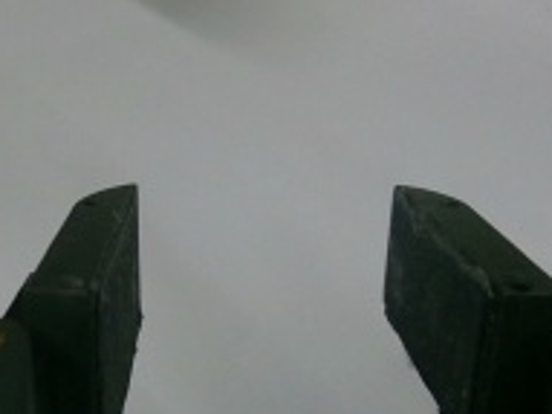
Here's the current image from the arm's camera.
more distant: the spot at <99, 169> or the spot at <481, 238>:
spot at <99, 169>
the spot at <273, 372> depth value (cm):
17.0
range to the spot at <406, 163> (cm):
22.0
